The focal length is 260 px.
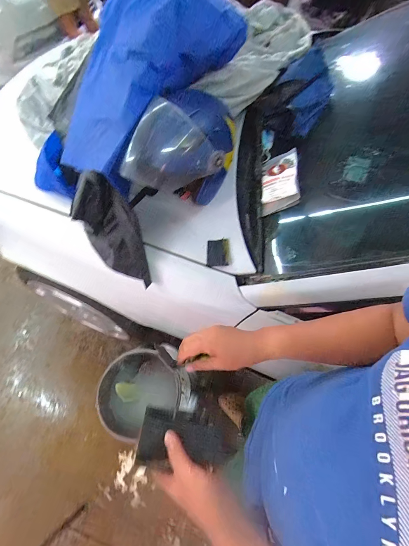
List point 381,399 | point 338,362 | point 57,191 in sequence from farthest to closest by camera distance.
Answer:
point 57,191, point 338,362, point 381,399

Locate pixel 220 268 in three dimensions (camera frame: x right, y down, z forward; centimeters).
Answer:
(4.2, -1.1, 67.0)

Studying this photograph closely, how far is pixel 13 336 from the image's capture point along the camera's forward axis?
138.3cm

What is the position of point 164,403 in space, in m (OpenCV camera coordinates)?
(-0.120, 0.394, 0.788)

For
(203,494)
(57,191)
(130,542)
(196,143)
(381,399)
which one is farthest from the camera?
(130,542)

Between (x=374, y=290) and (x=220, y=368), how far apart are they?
343 mm

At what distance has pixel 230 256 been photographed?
26.37 inches

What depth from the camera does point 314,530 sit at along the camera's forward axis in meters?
0.292

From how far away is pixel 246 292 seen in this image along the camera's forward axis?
2.112 ft

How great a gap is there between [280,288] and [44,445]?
1.246 meters

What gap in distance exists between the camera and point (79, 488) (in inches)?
45.24

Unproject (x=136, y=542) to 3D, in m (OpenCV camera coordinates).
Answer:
(-0.267, 1.050, 1.019)

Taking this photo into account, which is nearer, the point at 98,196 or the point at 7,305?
the point at 98,196

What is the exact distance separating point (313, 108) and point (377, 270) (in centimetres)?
48.9

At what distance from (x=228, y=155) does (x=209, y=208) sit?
0.458 feet

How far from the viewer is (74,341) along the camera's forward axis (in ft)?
4.594

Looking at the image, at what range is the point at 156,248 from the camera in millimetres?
704

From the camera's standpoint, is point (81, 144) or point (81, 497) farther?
point (81, 497)

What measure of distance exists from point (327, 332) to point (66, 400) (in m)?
1.298

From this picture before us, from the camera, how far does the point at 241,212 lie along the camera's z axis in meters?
0.691

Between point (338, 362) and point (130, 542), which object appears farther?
point (130, 542)

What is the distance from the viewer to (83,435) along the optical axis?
120.4 centimetres

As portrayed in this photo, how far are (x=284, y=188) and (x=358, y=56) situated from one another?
145.0cm
